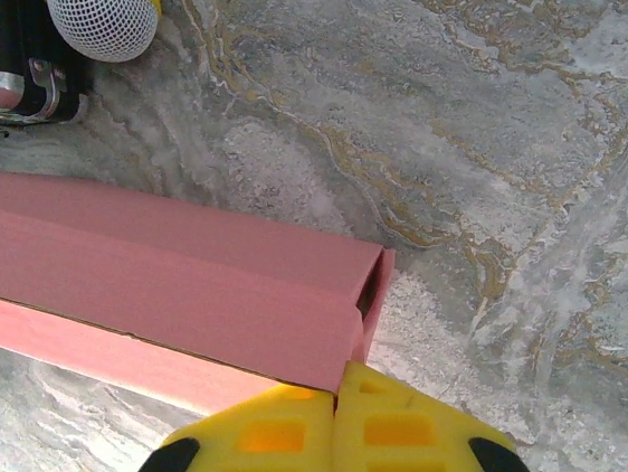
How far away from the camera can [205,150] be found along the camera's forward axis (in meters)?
0.243

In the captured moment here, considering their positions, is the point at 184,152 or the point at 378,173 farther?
the point at 184,152

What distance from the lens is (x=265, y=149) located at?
0.236m

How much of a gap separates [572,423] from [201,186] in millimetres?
230

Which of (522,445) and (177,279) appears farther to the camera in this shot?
(522,445)

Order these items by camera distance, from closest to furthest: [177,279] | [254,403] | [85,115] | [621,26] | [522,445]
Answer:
[254,403]
[177,279]
[621,26]
[522,445]
[85,115]

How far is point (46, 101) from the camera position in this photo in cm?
21.7

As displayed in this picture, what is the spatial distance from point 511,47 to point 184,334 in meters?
0.199

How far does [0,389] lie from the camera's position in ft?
0.950

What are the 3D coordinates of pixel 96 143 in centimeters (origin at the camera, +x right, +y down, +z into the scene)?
(-12.8, -5.4, 25.8)

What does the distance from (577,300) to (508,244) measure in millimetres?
42

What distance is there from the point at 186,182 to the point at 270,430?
0.196 m

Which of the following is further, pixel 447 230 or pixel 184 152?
pixel 184 152

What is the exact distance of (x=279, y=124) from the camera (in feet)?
0.764

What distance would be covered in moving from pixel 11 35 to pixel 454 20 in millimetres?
207

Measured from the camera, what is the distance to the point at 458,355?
22.4 cm

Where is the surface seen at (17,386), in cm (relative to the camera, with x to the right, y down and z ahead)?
(-19.1, 9.7, 28.6)

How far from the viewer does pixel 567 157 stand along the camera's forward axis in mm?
204

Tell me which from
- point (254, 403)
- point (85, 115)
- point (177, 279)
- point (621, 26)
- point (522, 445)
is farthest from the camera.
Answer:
point (85, 115)

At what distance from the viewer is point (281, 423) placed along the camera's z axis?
7.3 cm

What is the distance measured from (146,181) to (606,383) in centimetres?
26.5

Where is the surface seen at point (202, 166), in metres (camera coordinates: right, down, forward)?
(-0.062, -0.039, 0.245)

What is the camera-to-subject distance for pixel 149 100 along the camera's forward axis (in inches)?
9.75
